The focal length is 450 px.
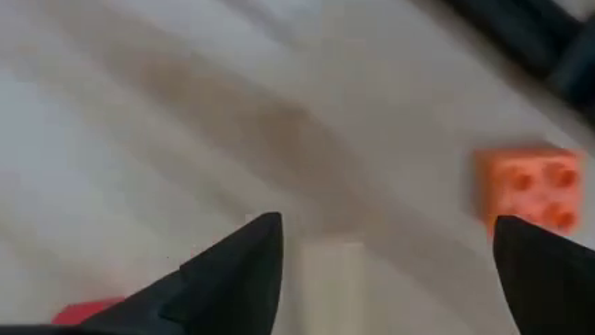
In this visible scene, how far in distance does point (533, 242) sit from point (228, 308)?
0.191 ft

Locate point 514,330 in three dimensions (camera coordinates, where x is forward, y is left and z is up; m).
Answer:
(0.193, -0.099, -0.074)

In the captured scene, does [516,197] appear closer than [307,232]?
Yes

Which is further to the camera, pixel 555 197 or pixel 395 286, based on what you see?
pixel 395 286

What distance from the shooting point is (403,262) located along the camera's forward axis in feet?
0.619

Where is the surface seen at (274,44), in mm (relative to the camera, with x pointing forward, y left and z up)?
(171, 8, 47)

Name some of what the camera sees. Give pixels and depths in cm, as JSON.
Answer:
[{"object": "tan block", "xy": [333, 298], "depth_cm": 19.4}, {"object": "short orange block", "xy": [529, 186], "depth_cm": 16.0}]

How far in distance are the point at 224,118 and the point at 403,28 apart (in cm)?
7.8

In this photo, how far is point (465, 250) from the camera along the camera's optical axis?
18.6cm

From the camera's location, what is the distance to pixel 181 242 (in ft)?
0.629

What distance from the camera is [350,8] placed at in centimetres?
16.6

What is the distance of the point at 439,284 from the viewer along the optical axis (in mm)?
190

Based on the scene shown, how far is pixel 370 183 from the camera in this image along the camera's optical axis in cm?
18.1

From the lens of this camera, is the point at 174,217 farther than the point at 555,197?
Yes

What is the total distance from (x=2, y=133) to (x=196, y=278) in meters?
0.149

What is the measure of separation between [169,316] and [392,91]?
131 millimetres

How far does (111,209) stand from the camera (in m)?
0.190

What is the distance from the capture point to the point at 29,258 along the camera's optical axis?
0.197 meters
